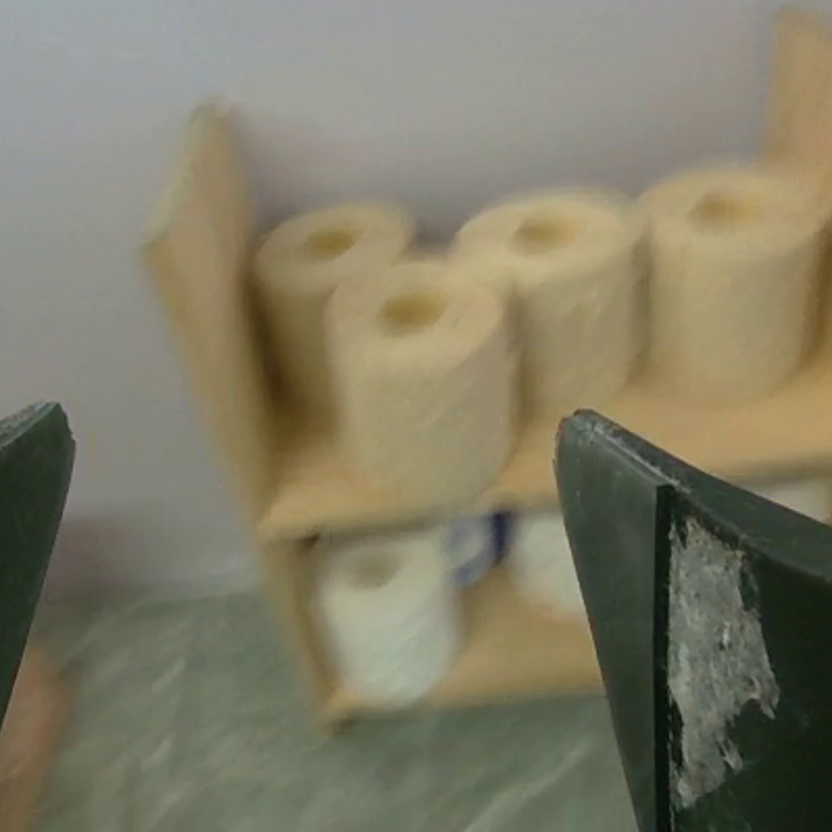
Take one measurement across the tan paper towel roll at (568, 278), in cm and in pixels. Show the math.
Physical size ≈ 13.9 cm
Opposite edges: (530, 196), (620, 389)
Size in the image = sqrt((620 - 530)^2 + (389 - 196)^2) = 213 px
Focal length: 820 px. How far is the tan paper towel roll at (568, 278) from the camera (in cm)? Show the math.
Distance = focal length * physical size / size in the image = 820 * 13.9 / 213 = 53.5 cm
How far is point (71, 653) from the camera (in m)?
0.783
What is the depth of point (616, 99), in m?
0.570
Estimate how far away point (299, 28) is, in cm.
53.8
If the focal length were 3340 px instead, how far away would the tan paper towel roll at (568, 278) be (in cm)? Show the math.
Distance = focal length * physical size / size in the image = 3340 * 13.9 / 213 = 218.0 cm
